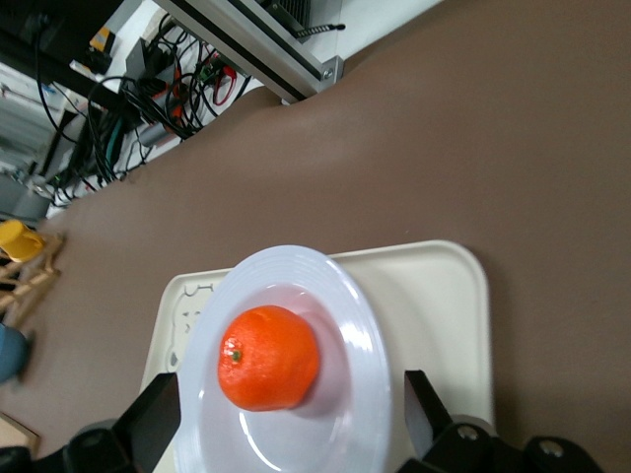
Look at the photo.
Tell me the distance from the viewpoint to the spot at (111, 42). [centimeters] 130.1 cm
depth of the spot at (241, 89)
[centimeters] 53.9 cm
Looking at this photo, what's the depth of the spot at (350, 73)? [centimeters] 36.8 cm
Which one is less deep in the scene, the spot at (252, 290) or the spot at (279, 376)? The spot at (279, 376)
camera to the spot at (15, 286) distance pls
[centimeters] 91.3 cm
